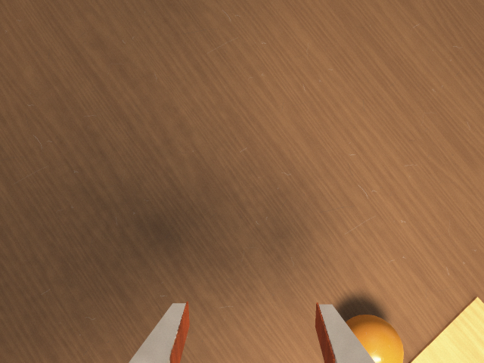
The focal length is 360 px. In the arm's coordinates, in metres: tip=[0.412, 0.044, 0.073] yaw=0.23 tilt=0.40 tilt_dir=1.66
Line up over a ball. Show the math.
Ball: at (377, 338)
Where the gripper would land: (246, 290)
Error right in the image ≈ 0.076 m
Error up in the image ≈ -0.021 m
Image right, in the arm's axes = (cos(yaw), sin(yaw)) = (cos(0.23), sin(0.23)) = (0.974, 0.228)
Image up, in the arm's axes = (-sin(yaw), cos(yaw)) = (-0.228, 0.974)
Move = error right × image right + error up × image up = 0.076 × (0.974, 0.228) + (-0.021) × (-0.228, 0.974) = (0.079, -0.003) m
Goal = tip + move = (0.412, 0.044) + (0.079, -0.003) = (0.491, 0.041) m
Length of the move = √(0.079² + (-0.003)²) = 0.079 m
Lined up before the move (within 0.02 m)? 0.079 ≥ 0.02, so no
